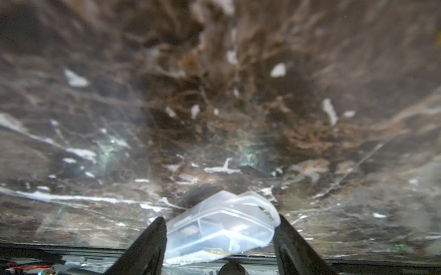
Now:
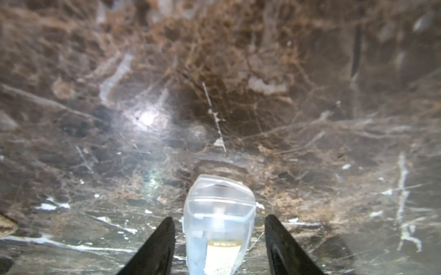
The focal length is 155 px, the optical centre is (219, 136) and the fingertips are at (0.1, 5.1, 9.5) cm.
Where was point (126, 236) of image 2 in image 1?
[86, 169]
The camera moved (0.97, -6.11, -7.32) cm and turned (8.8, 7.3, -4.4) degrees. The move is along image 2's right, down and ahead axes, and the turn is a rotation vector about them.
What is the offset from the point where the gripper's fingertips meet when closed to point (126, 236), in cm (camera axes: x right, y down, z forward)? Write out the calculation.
In image 1: (86, 169)
Lens distortion: small
Corrected for the turn = (86, 169) rotated by (-8.8, -7.3, 4.4) degrees = (36, 188)
Parallax in x = 36 − 126 = -90 px
Pixels from centre = 36 − 219 = -183 px
Depth = (focal length × move right − pixels from centre × move ahead) ÷ parallax = (155 × 0.97 − (-183) × (-7.32)) ÷ (-90) = (150.35 − 1339.56) ÷ (-90) = -1189.21 ÷ (-90) = 13.2 cm
Right of the camera ≈ -8.0 cm
Down from the camera ≈ 8.0 cm
Offset = (right, down, depth) − fingertips = (-8.0, 8.0, 13.2) − (0.1, 5.1, 9.5) = (-8.1, 2.9, 3.7) cm
Would closing now pinch that exact spot? no
